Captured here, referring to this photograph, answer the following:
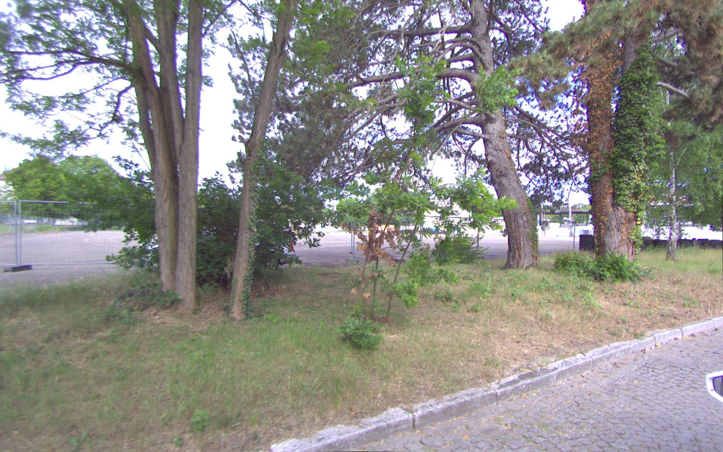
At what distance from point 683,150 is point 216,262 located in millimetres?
18904

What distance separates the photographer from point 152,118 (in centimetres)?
510

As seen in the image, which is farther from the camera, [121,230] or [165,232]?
[121,230]

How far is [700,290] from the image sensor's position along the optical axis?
8128 mm

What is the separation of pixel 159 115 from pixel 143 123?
2.15 feet

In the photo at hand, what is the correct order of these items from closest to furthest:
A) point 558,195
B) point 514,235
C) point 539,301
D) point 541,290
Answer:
point 539,301, point 541,290, point 514,235, point 558,195

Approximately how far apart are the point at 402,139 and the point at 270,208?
346cm

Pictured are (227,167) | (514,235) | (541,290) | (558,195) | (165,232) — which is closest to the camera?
(165,232)

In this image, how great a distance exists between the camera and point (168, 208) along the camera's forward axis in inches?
207

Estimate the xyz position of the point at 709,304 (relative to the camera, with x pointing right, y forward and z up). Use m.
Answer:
(6.53, 7.01, -1.38)

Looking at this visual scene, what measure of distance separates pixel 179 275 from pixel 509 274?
6.66m

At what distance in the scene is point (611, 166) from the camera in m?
9.14

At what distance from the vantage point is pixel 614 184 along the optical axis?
9.10 metres

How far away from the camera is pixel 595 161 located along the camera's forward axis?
9.35 meters

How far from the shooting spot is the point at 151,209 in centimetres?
632

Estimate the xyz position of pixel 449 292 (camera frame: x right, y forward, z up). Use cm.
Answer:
(160, 695, -114)

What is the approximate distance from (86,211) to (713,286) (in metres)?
12.9

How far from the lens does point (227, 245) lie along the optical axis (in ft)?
20.7

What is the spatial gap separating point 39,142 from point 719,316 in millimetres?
13413

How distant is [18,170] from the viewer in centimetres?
5977

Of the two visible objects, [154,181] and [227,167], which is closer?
[154,181]

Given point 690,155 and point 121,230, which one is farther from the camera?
point 690,155

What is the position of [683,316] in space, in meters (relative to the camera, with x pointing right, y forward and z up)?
(5.27, 6.13, -1.39)
